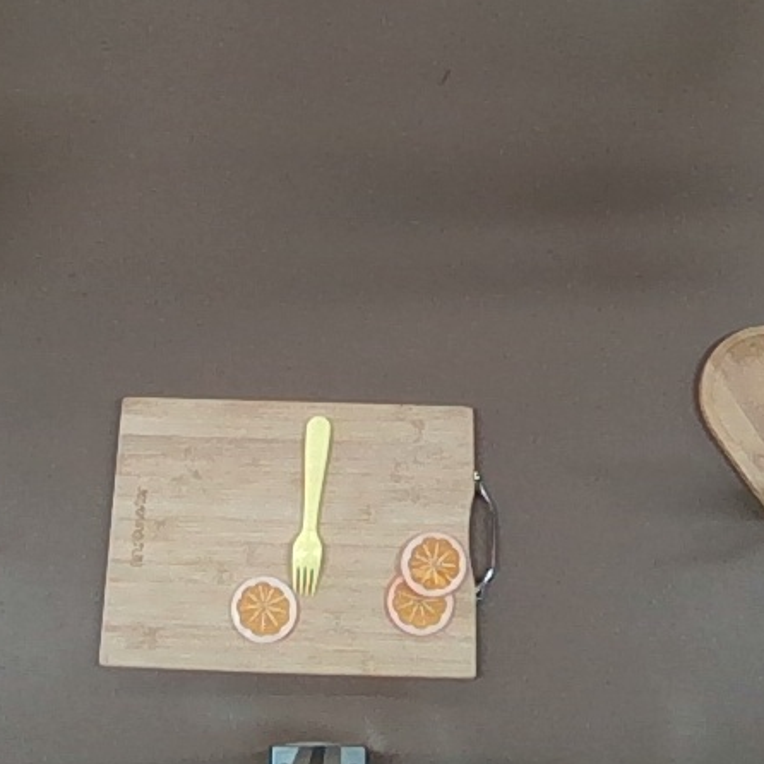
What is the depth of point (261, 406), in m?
1.061
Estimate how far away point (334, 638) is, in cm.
98.3
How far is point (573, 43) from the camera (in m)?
1.207
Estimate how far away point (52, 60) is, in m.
1.211
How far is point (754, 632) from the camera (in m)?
0.994
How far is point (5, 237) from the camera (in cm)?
114.4
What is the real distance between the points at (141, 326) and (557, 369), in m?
0.405
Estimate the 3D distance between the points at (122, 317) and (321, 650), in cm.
36.2
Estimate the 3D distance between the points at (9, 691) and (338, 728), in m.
0.290
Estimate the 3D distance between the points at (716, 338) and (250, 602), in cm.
50.3
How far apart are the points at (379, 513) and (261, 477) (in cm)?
11.2
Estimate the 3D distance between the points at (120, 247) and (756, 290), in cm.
62.9
